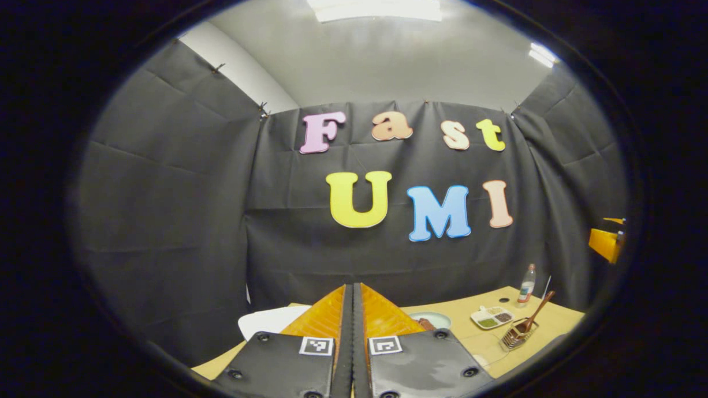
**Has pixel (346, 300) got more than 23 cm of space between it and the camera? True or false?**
false

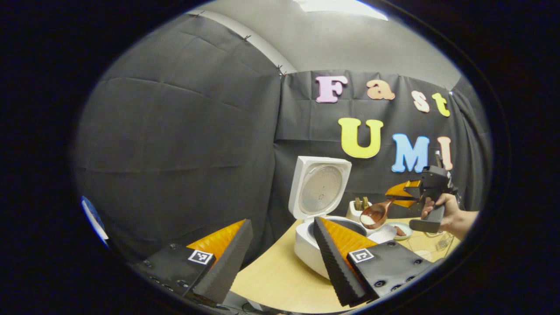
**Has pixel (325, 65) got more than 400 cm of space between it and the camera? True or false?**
false

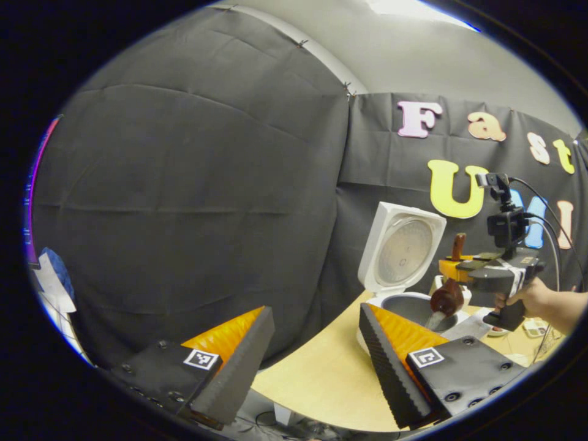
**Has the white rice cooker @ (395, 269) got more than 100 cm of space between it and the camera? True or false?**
false

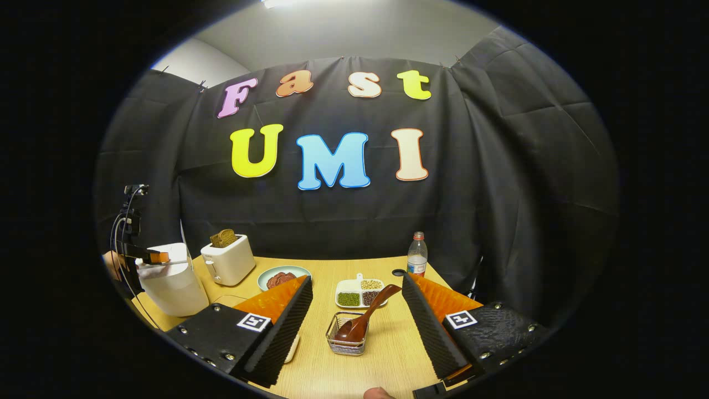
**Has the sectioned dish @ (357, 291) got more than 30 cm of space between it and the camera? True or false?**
true

